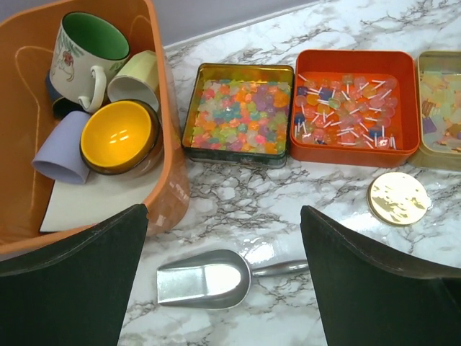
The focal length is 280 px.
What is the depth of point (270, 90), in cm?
51.3
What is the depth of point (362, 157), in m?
0.428
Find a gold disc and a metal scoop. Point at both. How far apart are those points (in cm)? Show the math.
Gold disc: at (397, 198), depth: about 42.1 cm
Metal scoop: at (212, 279), depth: about 40.6 cm
Difference across the image: about 30.1 cm
Depth difference = 42.1 - 40.6 = 1.5 cm
Total distance = sqrt(difference across the image^2 + depth difference^2) = sqrt(30.1^2 + 1.5^2) = 30.1 cm
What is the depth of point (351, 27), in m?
0.556
